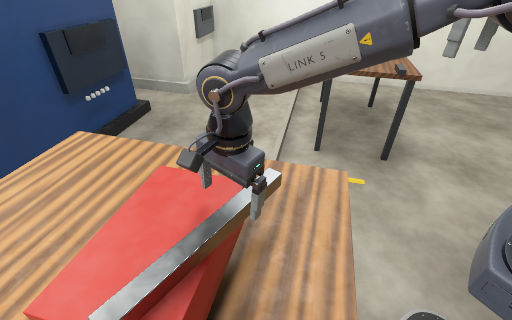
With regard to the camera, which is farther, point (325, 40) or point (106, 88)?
point (106, 88)

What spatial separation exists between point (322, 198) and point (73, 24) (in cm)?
247.4

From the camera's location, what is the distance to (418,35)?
23.7cm

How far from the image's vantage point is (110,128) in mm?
2600

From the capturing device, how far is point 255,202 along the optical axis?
439 mm

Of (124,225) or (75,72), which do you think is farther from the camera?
(75,72)

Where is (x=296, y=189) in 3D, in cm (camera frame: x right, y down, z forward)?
(11.7, 8.5, 77.3)

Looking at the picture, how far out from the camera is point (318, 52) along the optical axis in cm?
26.9

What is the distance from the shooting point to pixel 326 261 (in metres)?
0.58

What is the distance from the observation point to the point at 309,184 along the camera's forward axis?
2.598 ft

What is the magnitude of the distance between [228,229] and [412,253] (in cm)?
158.4

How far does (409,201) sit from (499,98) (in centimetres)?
303.0

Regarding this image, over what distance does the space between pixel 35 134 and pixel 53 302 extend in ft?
6.97

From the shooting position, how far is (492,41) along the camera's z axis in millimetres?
3459

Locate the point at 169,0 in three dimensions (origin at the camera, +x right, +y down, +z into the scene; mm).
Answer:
(-992, -1829, 3071)

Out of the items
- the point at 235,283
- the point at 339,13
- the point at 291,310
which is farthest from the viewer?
the point at 235,283

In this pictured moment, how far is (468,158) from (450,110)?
1.16 metres

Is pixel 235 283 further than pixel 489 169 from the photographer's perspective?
No

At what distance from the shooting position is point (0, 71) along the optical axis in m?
1.71

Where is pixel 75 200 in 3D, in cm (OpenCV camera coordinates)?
(-48.6, 10.9, 72.1)

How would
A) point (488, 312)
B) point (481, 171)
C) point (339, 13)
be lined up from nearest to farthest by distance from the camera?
point (339, 13) < point (488, 312) < point (481, 171)

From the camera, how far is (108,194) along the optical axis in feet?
2.44

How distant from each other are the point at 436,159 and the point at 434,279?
1348mm
